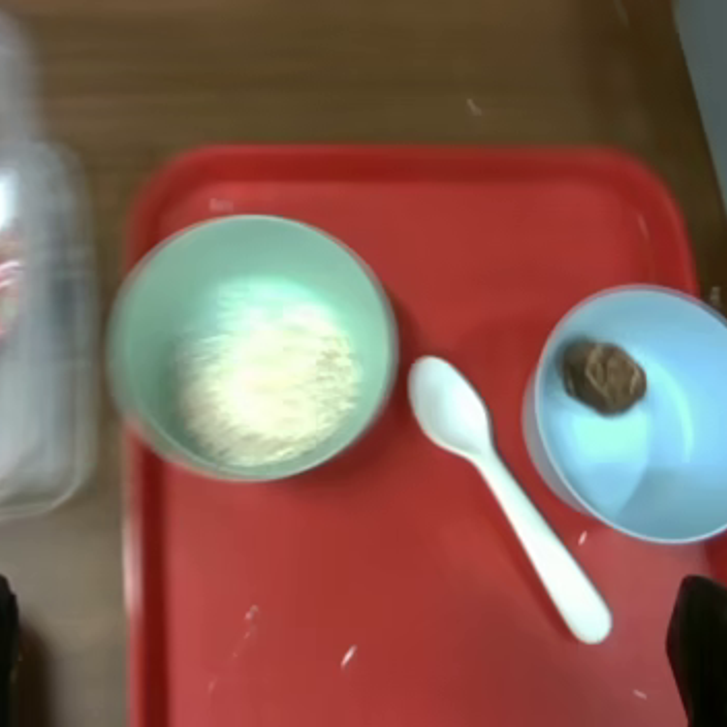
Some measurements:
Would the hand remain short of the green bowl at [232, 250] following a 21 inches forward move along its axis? no
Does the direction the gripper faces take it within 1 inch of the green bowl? no
